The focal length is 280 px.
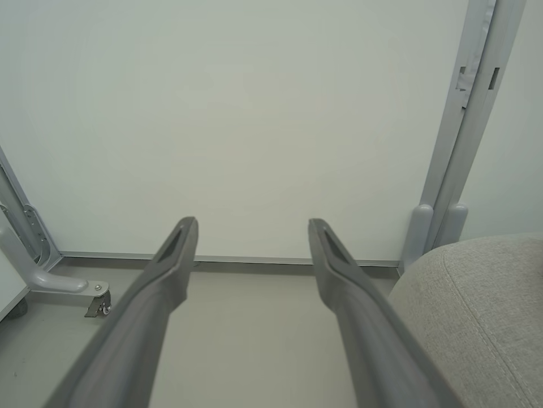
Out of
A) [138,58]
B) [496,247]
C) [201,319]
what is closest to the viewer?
[496,247]

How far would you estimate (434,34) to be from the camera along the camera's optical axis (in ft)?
1.415

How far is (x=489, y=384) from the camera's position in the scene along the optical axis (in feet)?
0.734

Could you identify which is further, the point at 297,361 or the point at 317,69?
the point at 297,361

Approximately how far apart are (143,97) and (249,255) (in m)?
0.414

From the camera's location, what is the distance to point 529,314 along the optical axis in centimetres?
24.3

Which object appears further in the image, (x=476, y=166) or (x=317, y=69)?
(x=476, y=166)

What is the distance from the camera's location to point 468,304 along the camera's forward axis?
275 millimetres

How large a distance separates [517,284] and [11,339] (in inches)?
35.10

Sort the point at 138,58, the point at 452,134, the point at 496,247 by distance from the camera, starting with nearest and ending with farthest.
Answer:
the point at 496,247
the point at 138,58
the point at 452,134

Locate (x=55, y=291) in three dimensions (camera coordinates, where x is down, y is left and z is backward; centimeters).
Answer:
(20.3, 49.7, -58.1)

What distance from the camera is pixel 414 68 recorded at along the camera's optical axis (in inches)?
17.96

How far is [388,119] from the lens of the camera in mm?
499

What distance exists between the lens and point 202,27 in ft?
1.397

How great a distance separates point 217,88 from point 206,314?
480mm

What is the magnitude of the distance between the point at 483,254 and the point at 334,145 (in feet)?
0.946

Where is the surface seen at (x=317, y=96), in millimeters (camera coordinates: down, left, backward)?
(-184, -78, -481)

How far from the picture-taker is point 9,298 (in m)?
0.533

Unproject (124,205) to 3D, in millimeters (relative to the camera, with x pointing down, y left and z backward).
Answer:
(4, 338, -606)

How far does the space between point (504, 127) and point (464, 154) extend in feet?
0.233

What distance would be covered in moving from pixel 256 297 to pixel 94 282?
0.385 meters

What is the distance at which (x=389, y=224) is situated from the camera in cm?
60.7
